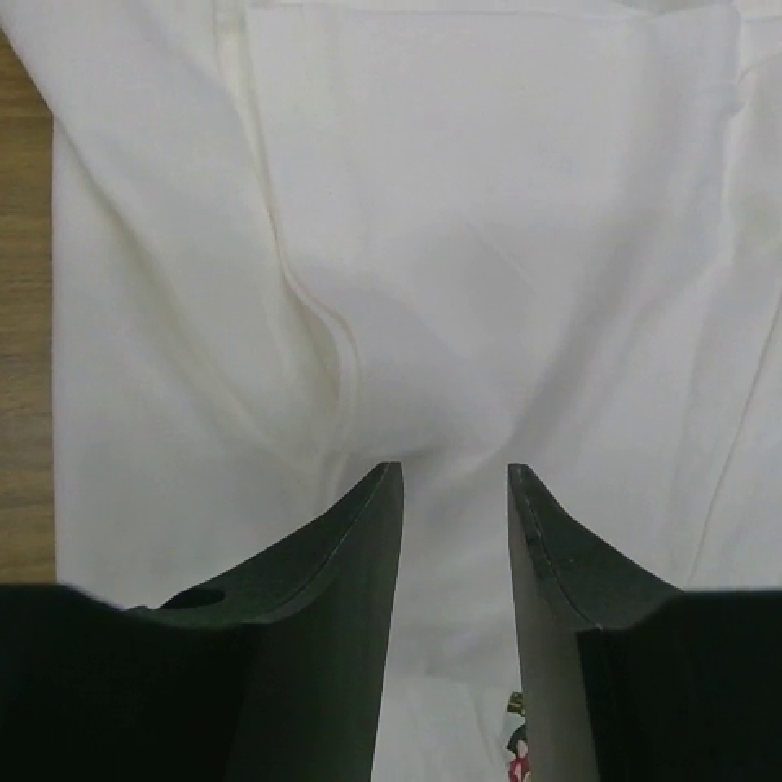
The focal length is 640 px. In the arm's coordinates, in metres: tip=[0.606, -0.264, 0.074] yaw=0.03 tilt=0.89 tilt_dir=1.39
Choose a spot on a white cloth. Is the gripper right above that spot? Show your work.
White cloth: pixel (603, 243)
Spot straight below the gripper: (423, 460)
Error right in the image: about 0.058 m
Error up in the image: about 0.067 m
Image right, in the arm's axes = (cos(yaw), sin(yaw)) = (cos(0.03), sin(0.03)) = (1.000, 0.030)
Image up, in the arm's axes = (-sin(yaw), cos(yaw)) = (-0.030, 1.000)
Move = error right * image right + error up * image up = 0.058 * (1.000, 0.030) + 0.067 * (-0.030, 1.000) = (0.056, 0.069) m
New position = tip + move = (0.606, -0.264) + (0.056, 0.069) = (0.662, -0.195) m
Length of the move = sqrt(0.056^2 + 0.069^2) = 0.089 m
Lined up (within 0.02 m)? 0.089 >= 0.02, so no
